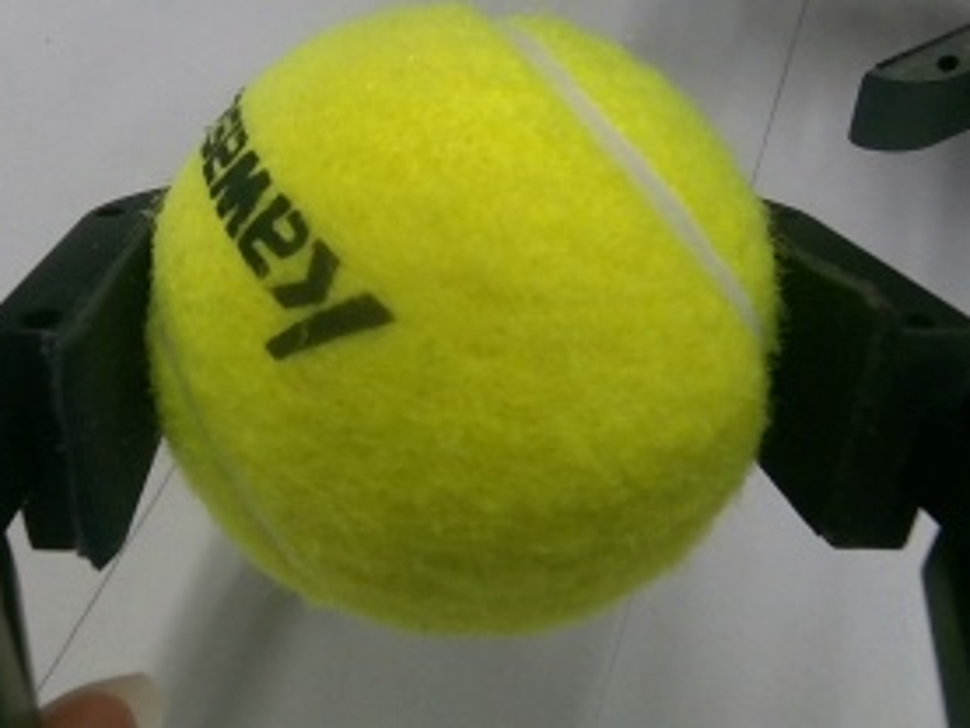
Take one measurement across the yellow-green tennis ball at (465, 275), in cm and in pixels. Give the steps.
True span ≈ 4.9 cm
Opposite edges: (432, 627), (489, 20)
Span in the image = √((489 - 432)² + (627 - 20)²) = 610 px
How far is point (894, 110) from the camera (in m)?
0.135
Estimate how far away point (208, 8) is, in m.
0.199
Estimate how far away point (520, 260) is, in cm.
5.0
